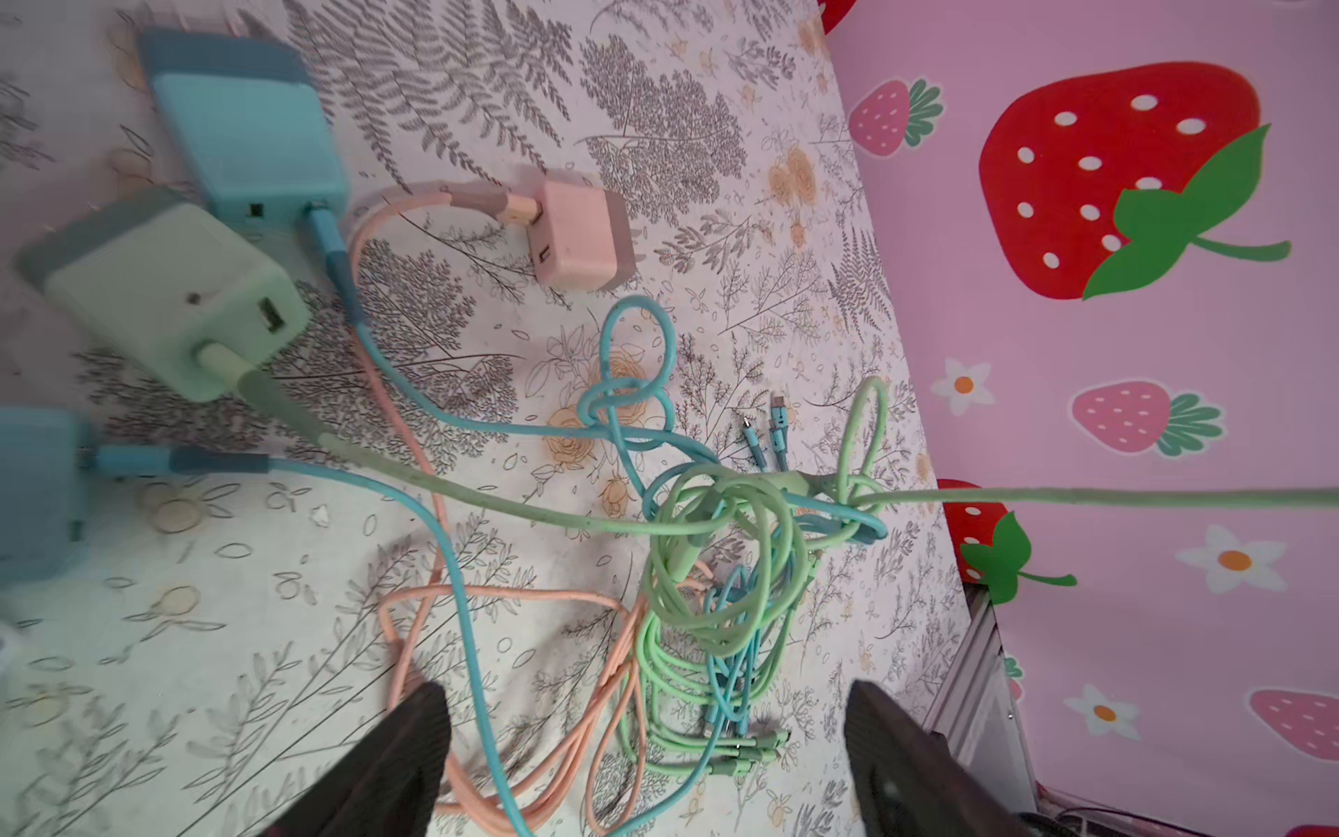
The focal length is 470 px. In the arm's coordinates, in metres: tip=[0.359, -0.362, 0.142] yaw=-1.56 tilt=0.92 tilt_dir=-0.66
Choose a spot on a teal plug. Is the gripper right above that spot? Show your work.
Teal plug: pixel (234, 91)
Where the gripper would land: (471, 625)
Gap right in the picture ≈ -0.090 m
Gap up in the picture ≈ 0.162 m
Picture right, in the arm's axes = (cos(yaw), sin(yaw)) = (cos(-1.56), sin(-1.56)) = (0.011, -1.000)
Picture up, in the arm's axes = (-sin(yaw), cos(yaw)) = (1.000, 0.011)
Move = gap right * picture right + gap up * picture up = -0.090 * (0.011, -1.000) + 0.162 * (1.000, 0.011) = (0.161, 0.092) m
New position = tip + move = (0.359, -0.362) + (0.161, 0.092) = (0.520, -0.270) m
Distance to move = sqrt(0.161^2 + 0.092^2) = 0.185 m
Lined up (within 0.02 m)? 0.185 >= 0.02, so no
